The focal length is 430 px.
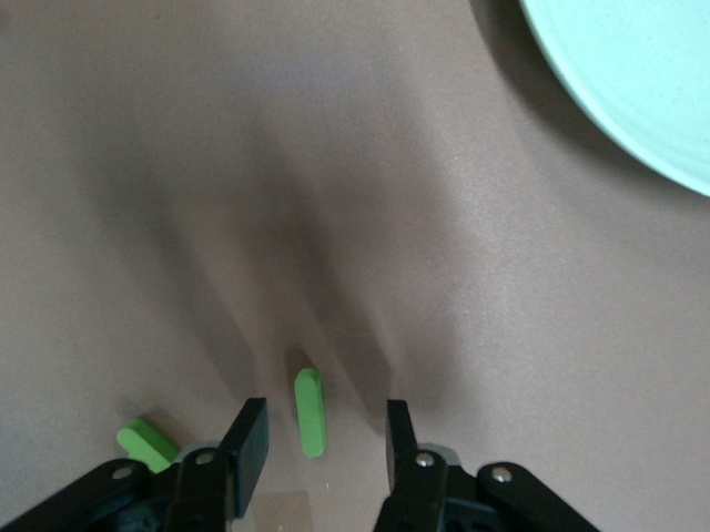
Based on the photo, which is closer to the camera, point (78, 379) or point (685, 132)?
point (685, 132)

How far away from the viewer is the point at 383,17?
0.142 m

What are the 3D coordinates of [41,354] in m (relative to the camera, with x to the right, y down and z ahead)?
(-0.123, 0.034, 0.166)

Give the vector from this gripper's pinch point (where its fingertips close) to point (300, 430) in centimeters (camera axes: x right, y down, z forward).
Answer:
(-1.1, 0.1, -0.5)

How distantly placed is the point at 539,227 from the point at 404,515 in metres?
0.106

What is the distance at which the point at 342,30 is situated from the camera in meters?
0.144

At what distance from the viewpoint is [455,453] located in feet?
0.519

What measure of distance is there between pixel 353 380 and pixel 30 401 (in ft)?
0.423

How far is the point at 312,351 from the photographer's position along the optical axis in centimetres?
16.1

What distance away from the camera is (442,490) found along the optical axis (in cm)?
10.3

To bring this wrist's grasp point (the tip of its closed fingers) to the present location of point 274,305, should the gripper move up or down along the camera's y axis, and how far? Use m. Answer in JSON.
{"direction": "up", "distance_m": 0.046}

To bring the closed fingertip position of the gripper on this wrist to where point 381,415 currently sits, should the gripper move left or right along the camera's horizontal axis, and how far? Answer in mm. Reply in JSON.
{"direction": "right", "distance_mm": 20}

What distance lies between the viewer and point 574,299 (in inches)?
6.07

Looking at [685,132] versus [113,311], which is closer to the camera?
[685,132]

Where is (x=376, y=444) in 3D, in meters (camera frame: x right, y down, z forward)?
(0.007, 0.069, 0.166)

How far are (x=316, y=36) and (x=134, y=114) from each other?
2.74 inches

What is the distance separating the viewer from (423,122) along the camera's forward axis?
14.7 cm

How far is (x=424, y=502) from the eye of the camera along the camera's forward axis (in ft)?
0.305

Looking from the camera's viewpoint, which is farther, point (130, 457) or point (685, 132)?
point (130, 457)

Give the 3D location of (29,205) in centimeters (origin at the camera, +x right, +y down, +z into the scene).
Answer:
(-12.1, -2.3, 15.7)

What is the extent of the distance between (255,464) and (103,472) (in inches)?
1.94

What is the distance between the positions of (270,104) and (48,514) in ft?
0.423

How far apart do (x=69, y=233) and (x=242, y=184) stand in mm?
68

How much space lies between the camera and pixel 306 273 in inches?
6.16

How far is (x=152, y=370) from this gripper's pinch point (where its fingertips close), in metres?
0.071
